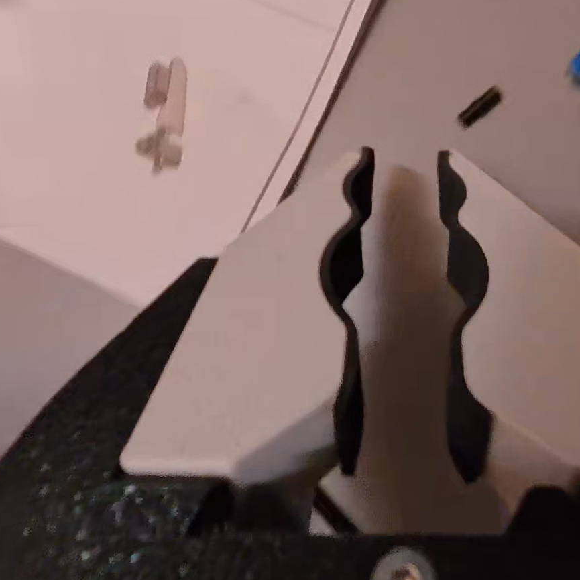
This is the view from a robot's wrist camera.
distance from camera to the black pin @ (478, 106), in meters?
Roughly 0.157m.
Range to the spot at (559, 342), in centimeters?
Somewhere near 7.5cm.
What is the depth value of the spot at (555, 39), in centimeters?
Maybe 15.4cm.
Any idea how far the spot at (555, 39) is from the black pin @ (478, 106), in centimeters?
Estimated: 3.6cm.
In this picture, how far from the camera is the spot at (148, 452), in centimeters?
Depth: 7.4cm.
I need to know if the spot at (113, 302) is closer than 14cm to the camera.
no
